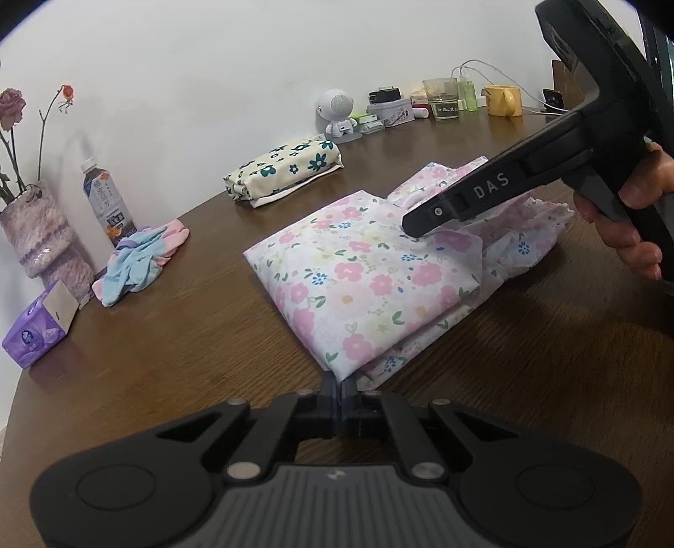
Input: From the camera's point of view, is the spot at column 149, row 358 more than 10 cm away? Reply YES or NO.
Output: YES.
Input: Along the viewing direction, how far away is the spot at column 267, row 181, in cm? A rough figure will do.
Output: Looks like 43 cm.
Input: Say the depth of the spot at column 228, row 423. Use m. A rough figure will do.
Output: It's roughly 0.08 m from the lens.
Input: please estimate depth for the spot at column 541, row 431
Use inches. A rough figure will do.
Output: It's 5 in away.
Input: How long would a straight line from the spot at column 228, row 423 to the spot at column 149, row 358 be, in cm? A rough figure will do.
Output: Roughly 22 cm in a straight line.
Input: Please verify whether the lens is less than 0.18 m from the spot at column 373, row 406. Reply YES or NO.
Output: YES.
